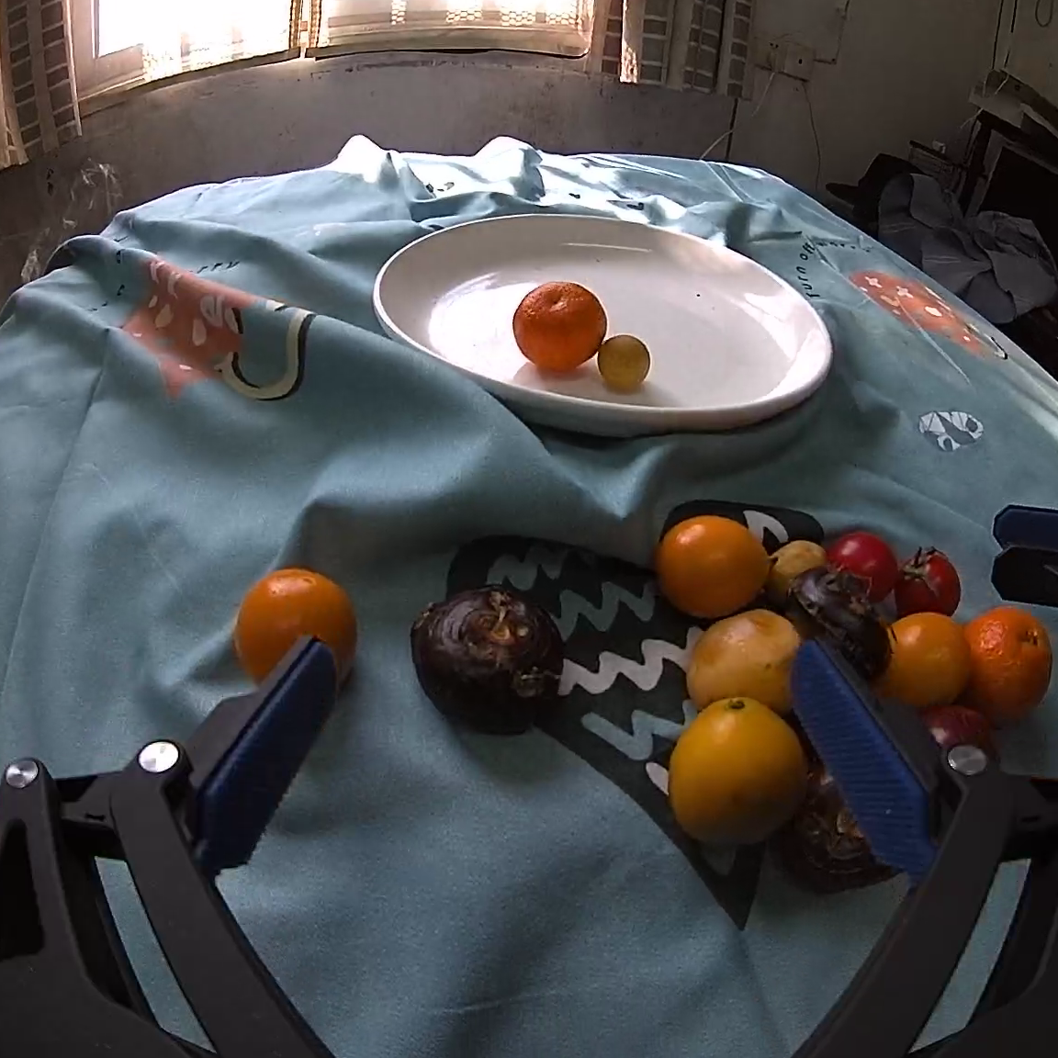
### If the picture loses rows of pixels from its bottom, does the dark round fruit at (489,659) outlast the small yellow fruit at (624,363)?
No

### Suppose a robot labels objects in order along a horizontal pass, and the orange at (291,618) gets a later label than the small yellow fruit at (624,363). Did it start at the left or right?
Right

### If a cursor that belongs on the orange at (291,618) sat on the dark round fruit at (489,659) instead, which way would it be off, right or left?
Right

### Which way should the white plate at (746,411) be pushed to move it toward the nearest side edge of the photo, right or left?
Right

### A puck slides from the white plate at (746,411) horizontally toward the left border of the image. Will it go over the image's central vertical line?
Yes

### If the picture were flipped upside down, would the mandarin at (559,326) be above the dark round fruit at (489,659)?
No

